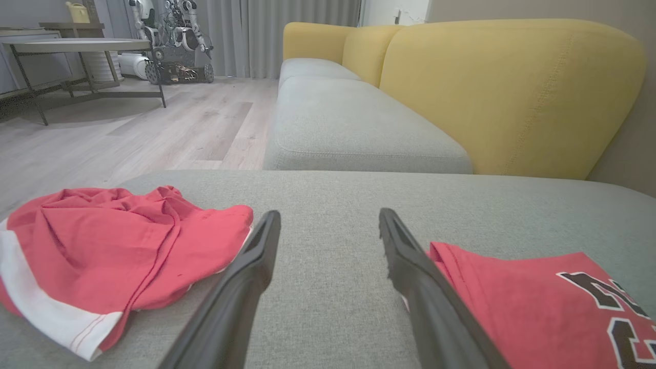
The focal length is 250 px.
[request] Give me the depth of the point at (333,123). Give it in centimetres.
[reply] The distance from the camera to the point at (333,123) is 70.0 centimetres.
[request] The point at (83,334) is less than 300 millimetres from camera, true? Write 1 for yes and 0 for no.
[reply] 1
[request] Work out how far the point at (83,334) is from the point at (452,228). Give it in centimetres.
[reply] Measured point to point, the point at (83,334) and the point at (452,228) are 35.2 centimetres apart.
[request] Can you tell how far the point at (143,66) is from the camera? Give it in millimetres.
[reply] The distance from the camera to the point at (143,66) is 2603 millimetres.
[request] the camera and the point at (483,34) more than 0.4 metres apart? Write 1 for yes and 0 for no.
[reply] 1
